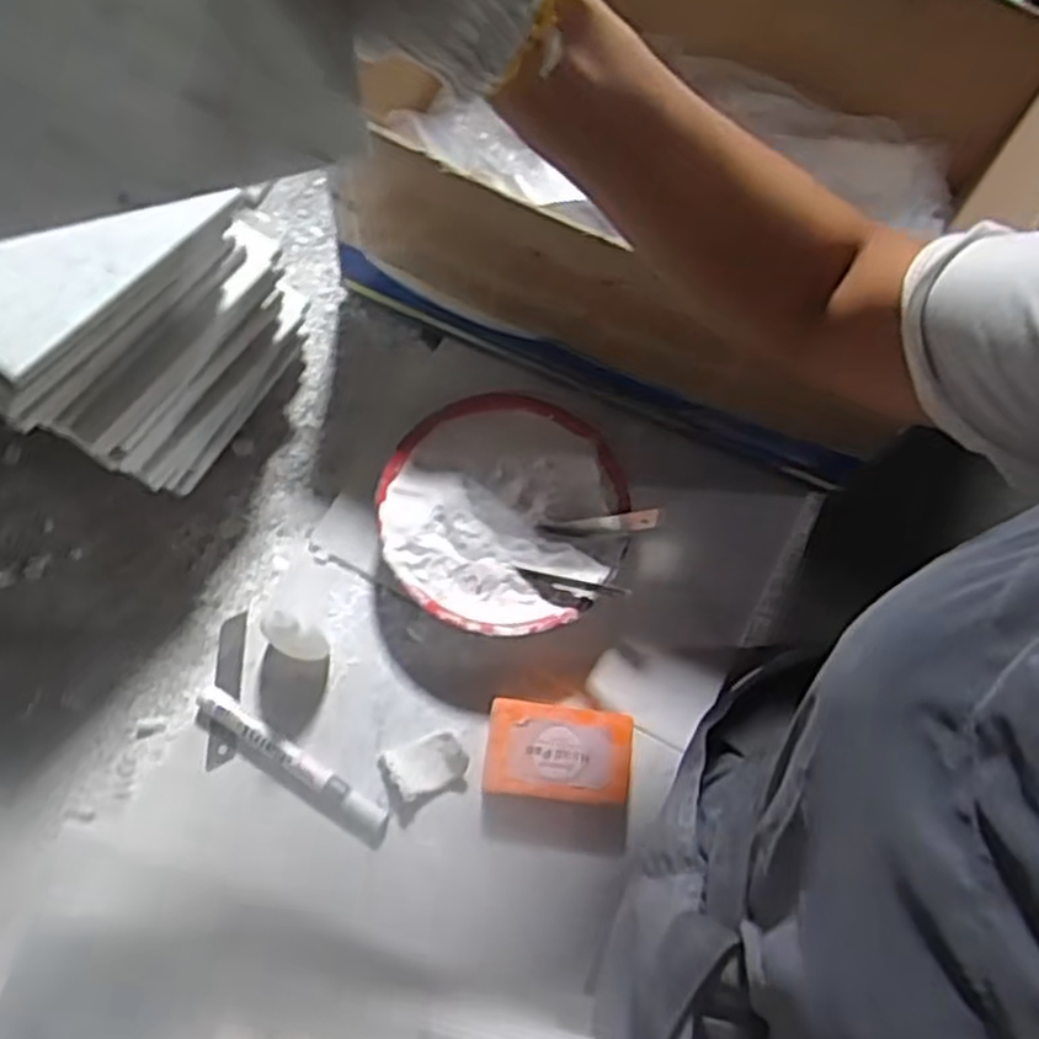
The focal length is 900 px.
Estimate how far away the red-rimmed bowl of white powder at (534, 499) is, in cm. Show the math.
Endpoints: (425, 418), (578, 620)
Physical span: about 17.4 cm
Span in the image = sqrt((578 - 425)^2 + (620 - 418)^2) = 253 px
Depth = focal length * physical span / span in the image = 900 * 17.4 / 253 = 61.9 cm
